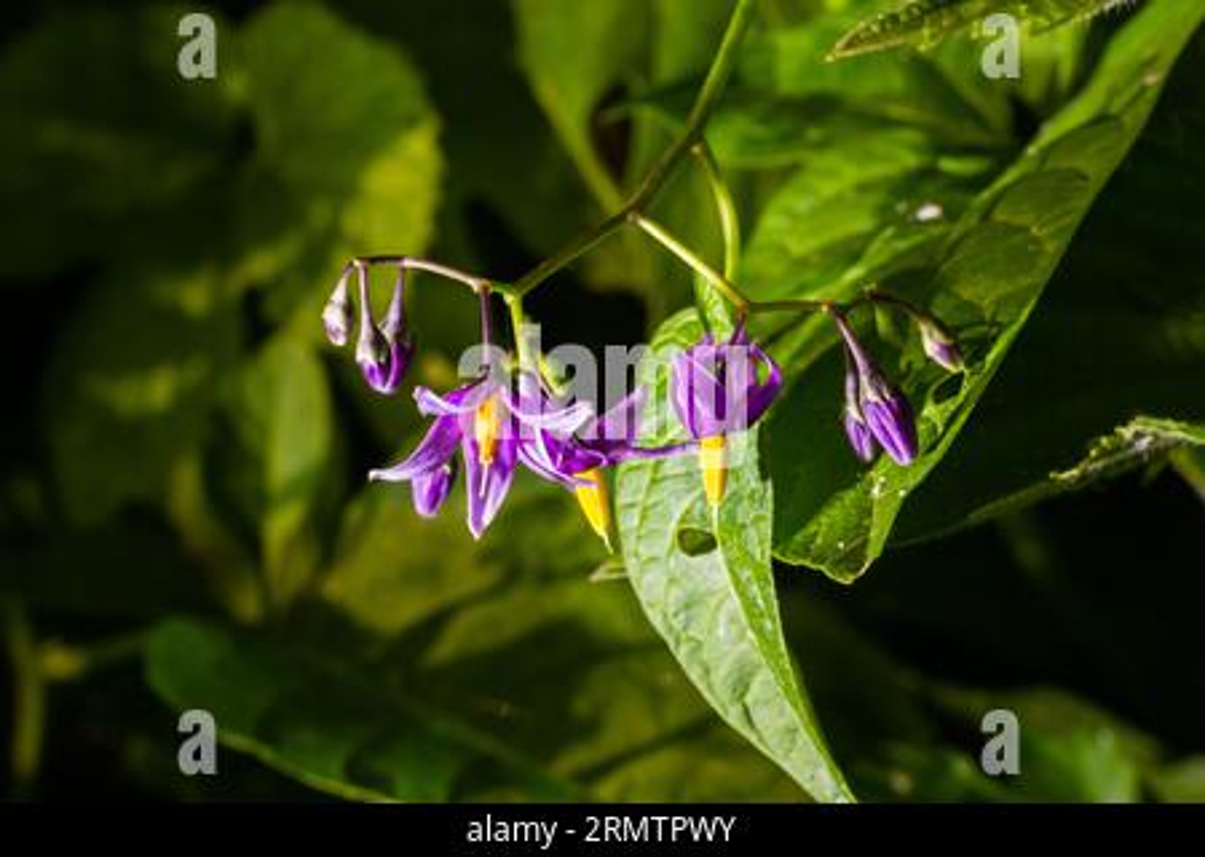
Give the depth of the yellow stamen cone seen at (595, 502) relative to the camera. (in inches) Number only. 8.1
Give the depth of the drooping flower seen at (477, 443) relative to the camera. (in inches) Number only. 8.1
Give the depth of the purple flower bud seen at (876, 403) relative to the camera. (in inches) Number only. 7.6
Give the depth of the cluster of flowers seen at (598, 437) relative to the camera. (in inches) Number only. 8.0
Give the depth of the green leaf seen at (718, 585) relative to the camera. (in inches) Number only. 7.7
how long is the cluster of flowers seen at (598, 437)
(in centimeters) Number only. 4.5
